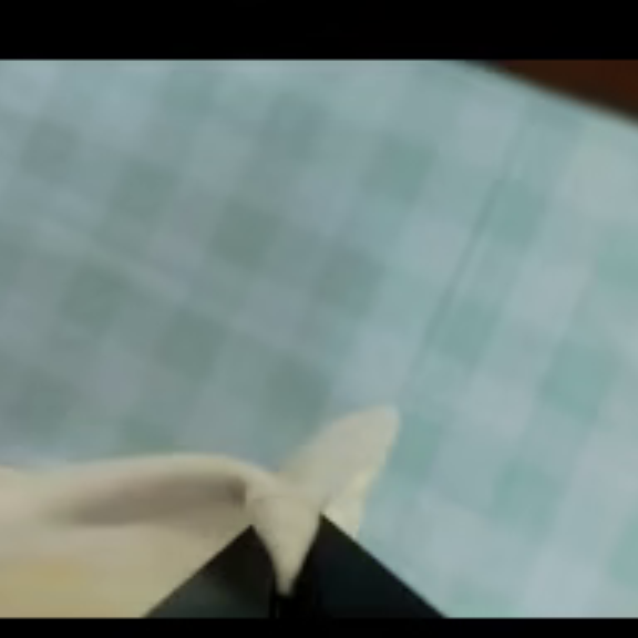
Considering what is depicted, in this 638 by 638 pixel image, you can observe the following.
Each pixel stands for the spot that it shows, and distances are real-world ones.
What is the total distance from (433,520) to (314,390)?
107 mm

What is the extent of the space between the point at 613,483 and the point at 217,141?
32.4 cm

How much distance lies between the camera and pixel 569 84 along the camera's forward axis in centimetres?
48.8

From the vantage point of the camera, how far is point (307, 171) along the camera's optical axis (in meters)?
0.497

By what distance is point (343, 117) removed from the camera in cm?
49.9

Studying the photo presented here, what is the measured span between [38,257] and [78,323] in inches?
2.15

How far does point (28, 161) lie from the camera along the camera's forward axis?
1.723 ft

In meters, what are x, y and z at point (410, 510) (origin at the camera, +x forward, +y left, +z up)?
(0.455, -0.055, -0.115)

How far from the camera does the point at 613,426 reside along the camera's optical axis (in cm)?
45.2

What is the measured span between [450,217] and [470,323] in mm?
68

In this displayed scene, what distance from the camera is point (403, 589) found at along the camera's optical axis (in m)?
0.142

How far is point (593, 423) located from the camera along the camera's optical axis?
45.3 cm

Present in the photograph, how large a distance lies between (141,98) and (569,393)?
1.098 ft

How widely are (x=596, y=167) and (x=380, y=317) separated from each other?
0.156m

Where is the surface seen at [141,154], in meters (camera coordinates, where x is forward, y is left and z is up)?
(0.513, 0.119, 0.109)

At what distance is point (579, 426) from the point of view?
1.488 feet

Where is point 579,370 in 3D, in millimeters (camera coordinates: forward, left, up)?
(460, -155, -31)

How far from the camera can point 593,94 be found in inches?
19.11
